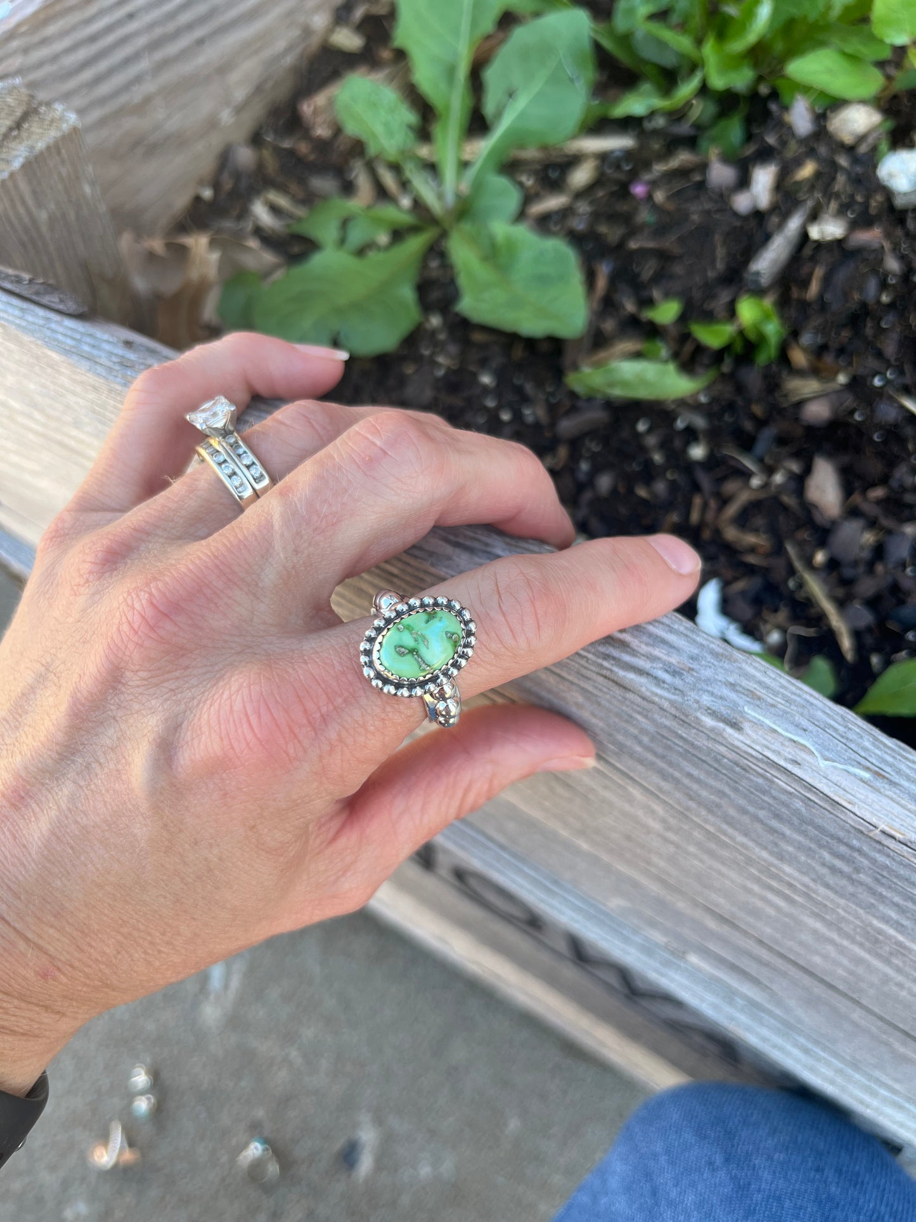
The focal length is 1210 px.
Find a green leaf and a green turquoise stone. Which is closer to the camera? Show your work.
Green leaf: pixel (347, 299), depth ~ 31.5 cm
Green turquoise stone: pixel (419, 643), depth ~ 20.1 cm
Comparison: 20.1 < 31.5
Answer: green turquoise stone
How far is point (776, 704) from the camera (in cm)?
20.2
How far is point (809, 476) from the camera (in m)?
0.304
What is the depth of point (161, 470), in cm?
23.9
